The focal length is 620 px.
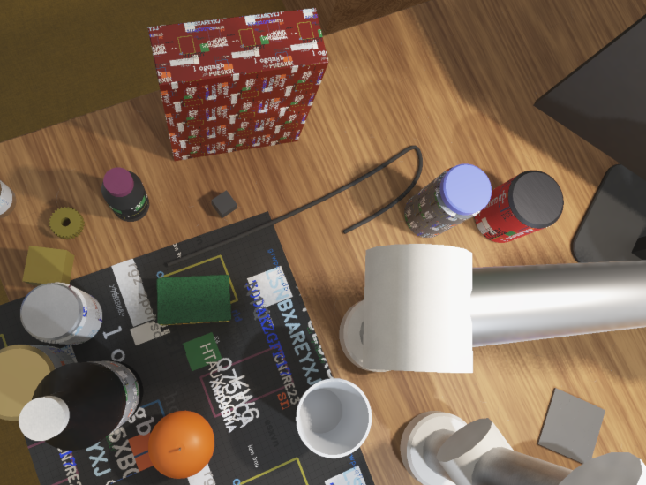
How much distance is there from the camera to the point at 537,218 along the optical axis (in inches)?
29.59

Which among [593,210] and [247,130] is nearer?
[247,130]

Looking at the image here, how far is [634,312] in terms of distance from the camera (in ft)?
1.536

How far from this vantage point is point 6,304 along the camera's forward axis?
73.5 cm

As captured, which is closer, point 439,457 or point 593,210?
point 439,457

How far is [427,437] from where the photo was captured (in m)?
0.756

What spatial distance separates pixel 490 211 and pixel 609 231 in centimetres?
20.5

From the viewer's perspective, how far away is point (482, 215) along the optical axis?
0.828m

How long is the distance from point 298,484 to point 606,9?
0.830 metres

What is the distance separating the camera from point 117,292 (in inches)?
29.87

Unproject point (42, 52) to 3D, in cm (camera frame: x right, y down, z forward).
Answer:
(-75.6, -51.2, 168.7)

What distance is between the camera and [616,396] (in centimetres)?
84.7

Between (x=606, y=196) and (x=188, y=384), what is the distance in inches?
24.87

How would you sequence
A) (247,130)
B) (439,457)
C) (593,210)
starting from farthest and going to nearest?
(593,210) → (247,130) → (439,457)

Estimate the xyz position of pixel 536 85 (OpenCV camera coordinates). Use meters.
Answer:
(0.314, -0.231, 0.911)

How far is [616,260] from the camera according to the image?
0.872m

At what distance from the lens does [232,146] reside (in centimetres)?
79.1

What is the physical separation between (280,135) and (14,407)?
1.398 ft

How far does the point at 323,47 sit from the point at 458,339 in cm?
34.8

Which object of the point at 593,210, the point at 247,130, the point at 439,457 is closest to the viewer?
the point at 439,457

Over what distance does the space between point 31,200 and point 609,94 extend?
0.679 meters

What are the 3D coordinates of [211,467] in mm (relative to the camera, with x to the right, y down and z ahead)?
(-133, 268, 742)
